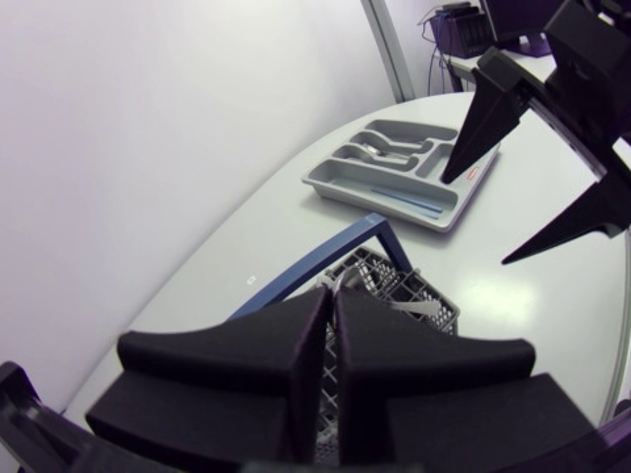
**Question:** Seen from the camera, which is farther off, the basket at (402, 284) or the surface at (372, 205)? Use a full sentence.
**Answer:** Of the basket at (402, 284) and the surface at (372, 205), the one with the larger depth is the surface at (372, 205).

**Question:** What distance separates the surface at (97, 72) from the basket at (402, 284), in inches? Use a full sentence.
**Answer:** The distance separating the surface at (97, 72) and the basket at (402, 284) is roughly 29.5 in.

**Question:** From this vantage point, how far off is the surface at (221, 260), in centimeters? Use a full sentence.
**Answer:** The z-distance from the camera to the surface at (221, 260) is 67.2 cm.

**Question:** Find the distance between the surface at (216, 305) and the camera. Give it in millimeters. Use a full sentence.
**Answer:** Relative to the camera, the surface at (216, 305) sits at a depth of 572 mm.

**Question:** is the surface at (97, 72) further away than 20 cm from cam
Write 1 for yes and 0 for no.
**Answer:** 1

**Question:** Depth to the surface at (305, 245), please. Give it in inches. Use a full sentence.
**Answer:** Seen from the camera, the surface at (305, 245) lies at a depth of 23.1 in.

